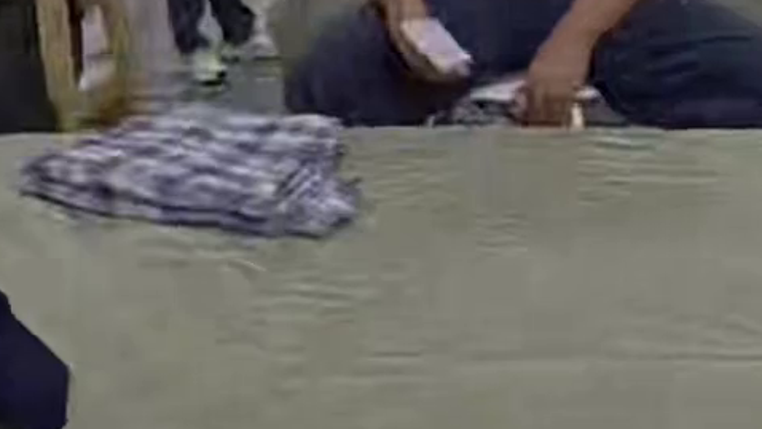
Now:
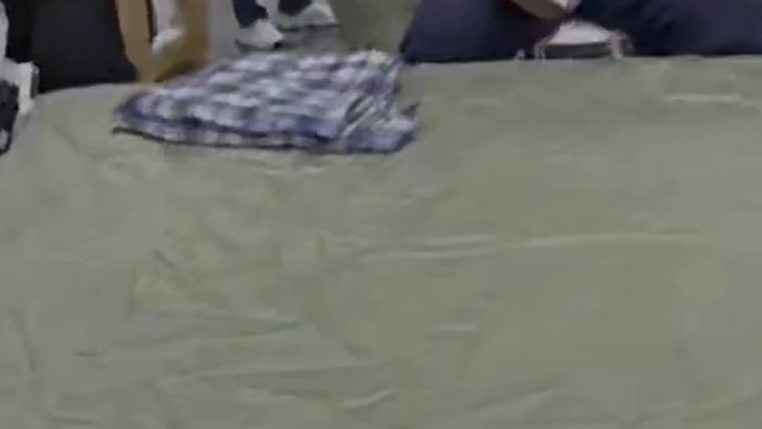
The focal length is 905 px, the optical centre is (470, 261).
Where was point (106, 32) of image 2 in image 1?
[27, 69]
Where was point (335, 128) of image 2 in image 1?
[263, 206]
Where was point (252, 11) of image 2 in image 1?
[193, 40]
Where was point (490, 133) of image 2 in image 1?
[435, 212]
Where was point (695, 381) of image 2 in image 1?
out of view
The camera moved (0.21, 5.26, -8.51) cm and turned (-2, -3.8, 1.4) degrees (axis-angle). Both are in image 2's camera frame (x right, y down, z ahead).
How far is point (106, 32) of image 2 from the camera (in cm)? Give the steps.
Match in image 1: (27, 69)
Lens distortion: too large to triangulate
Estimated depth ~ 129.3 cm
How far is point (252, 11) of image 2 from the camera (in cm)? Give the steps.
Match in image 1: (193, 40)
Lens distortion: too large to triangulate
Estimated depth ~ 326.4 cm
